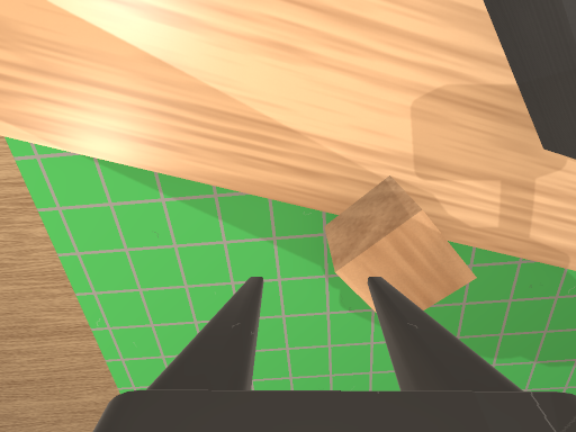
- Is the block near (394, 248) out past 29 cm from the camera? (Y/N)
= N
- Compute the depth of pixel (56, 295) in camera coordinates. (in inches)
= 46.9
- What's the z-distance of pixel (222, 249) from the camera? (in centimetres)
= 20.3
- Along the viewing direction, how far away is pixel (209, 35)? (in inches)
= 6.0
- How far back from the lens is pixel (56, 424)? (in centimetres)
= 150.7
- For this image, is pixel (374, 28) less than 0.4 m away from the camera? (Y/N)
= Y
